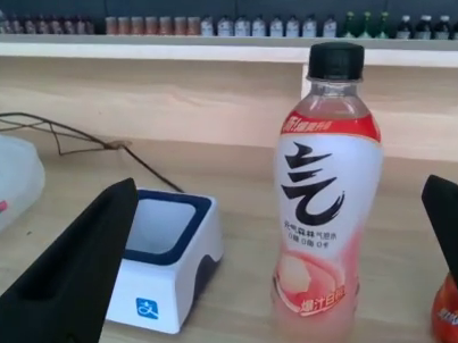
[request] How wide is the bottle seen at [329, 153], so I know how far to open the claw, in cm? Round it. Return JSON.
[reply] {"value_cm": 6}
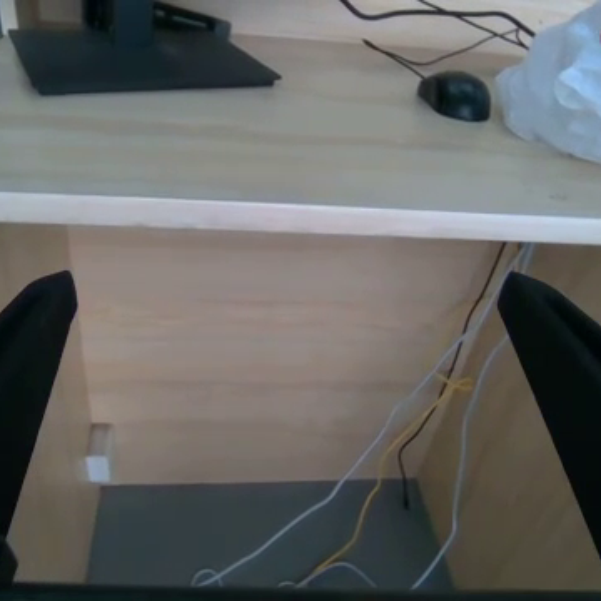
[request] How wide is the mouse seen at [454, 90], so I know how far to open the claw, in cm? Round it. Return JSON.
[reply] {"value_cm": 6}
